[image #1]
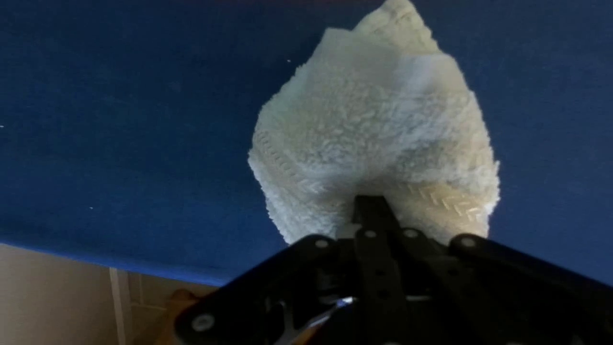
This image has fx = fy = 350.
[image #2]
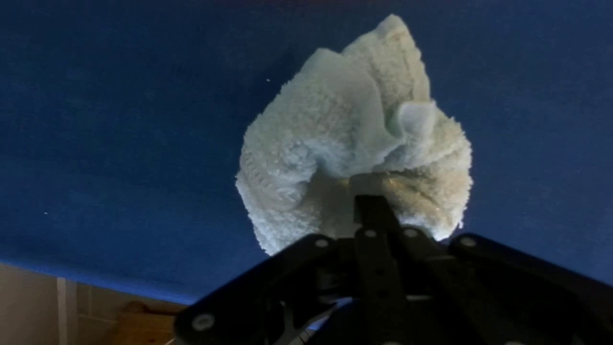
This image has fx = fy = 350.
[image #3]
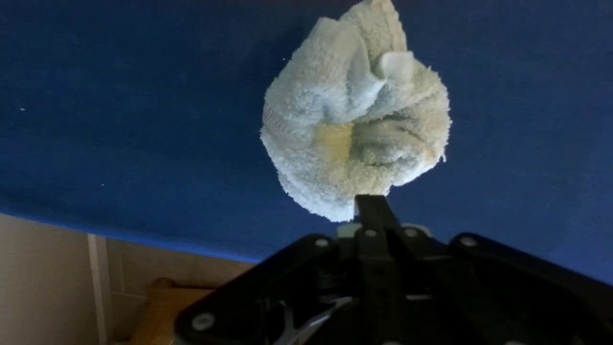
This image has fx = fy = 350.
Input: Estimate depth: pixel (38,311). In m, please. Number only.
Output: 1.219
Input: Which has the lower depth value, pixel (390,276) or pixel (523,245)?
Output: pixel (390,276)
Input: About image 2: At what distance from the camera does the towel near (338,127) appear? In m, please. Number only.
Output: 0.148
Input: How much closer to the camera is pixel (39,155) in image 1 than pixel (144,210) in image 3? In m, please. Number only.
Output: 0.058
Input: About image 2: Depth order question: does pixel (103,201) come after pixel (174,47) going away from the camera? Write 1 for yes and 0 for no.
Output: 1
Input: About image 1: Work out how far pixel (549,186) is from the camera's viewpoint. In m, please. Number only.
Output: 0.268
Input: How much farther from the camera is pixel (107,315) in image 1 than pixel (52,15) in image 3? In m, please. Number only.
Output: 1.243
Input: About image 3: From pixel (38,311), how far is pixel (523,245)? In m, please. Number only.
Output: 1.495
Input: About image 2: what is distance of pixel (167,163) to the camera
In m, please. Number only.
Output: 0.271
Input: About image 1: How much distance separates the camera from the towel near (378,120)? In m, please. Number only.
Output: 0.150
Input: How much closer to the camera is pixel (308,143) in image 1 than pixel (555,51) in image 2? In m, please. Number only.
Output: 0.076
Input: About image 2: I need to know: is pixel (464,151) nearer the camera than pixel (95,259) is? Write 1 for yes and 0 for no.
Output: 1
